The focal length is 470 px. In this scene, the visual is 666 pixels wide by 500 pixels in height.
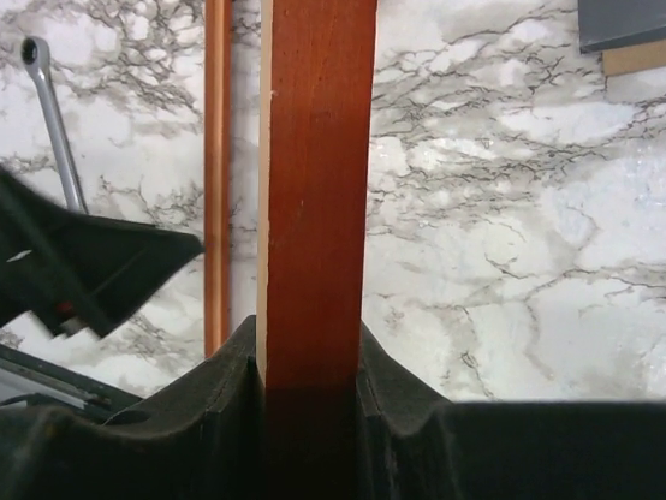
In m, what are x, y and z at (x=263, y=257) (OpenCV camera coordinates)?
(-0.013, 0.002, 0.090)

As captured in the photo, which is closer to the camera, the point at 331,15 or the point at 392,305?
the point at 331,15

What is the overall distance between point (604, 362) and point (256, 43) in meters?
0.346

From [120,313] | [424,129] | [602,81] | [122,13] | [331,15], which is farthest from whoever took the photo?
[122,13]

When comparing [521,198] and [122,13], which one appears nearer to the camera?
[521,198]

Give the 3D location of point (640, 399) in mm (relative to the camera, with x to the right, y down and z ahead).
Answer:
(194, 95, 295)

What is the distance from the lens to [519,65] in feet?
1.005

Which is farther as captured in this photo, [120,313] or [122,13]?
[122,13]

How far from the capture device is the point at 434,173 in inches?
13.19

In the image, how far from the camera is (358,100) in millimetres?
88

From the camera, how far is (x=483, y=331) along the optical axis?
0.331 meters

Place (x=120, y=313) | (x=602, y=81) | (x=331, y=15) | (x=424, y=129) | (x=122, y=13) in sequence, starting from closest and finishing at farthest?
(x=331, y=15)
(x=120, y=313)
(x=602, y=81)
(x=424, y=129)
(x=122, y=13)

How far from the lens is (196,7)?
1.325 feet

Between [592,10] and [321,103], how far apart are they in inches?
10.94

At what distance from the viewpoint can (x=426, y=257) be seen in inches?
13.52

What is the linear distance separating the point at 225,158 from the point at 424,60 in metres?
0.177

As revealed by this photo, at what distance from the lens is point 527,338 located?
32.0 centimetres

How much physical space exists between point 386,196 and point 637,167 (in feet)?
0.521

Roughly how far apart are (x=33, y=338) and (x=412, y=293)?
1.521 ft

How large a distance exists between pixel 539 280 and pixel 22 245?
12.06 inches

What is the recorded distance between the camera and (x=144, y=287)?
28.3cm

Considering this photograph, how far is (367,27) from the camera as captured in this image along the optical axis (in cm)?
8.6

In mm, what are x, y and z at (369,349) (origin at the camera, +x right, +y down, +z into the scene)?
(8, 23, 108)
